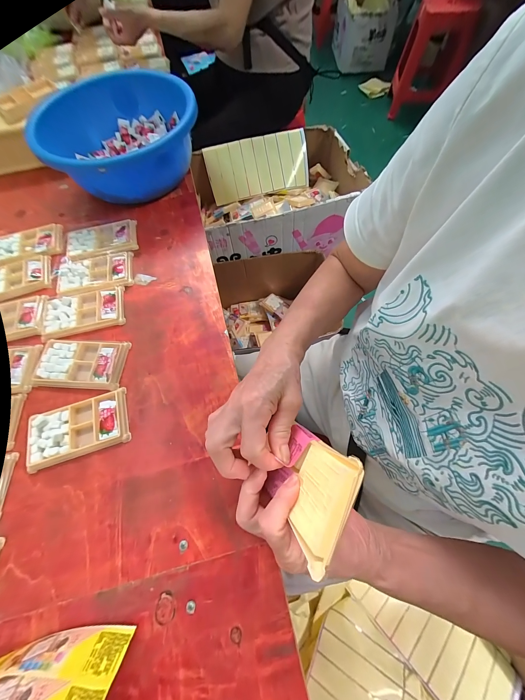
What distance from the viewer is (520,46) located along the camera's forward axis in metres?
0.144

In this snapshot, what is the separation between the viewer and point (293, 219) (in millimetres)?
706

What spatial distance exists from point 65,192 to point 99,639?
785 mm

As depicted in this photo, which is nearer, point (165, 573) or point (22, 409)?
point (165, 573)

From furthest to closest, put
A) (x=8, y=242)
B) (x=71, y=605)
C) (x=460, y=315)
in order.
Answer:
(x=8, y=242)
(x=71, y=605)
(x=460, y=315)

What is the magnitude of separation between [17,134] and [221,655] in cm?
98.6

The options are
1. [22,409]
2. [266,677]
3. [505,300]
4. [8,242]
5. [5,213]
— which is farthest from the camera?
[5,213]

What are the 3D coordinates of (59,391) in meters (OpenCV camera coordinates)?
(-0.315, 0.065, 0.398)

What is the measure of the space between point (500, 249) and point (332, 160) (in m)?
0.921

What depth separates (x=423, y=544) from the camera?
245mm

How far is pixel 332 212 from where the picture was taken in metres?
0.726

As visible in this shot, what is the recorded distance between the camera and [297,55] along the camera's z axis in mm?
840

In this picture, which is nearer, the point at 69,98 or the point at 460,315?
the point at 460,315

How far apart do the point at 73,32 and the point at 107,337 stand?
122.7 centimetres

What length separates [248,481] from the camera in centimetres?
22.8

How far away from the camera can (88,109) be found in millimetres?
567

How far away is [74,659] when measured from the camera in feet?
0.819

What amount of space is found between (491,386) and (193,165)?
999mm

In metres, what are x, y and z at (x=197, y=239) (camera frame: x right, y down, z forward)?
(-0.129, -0.219, 0.508)

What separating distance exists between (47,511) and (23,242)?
49.7cm

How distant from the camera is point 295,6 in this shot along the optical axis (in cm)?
77.1

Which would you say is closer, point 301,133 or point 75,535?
point 75,535

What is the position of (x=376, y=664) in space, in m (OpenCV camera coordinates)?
(0.246, 0.678, 0.553)
